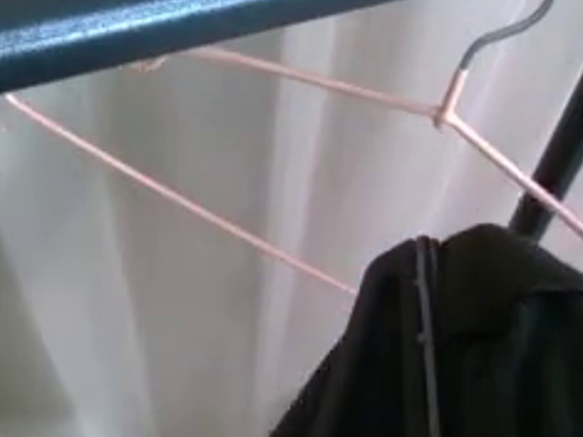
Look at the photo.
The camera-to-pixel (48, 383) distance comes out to eight hundred one millimetres.
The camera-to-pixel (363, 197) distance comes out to nine hundred two millimetres.
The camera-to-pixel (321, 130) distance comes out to eight hundred twenty-eight millimetres.
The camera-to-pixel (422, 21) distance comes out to seven hundred fifteen millimetres.
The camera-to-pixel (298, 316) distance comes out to one thousand one hundred three millimetres.
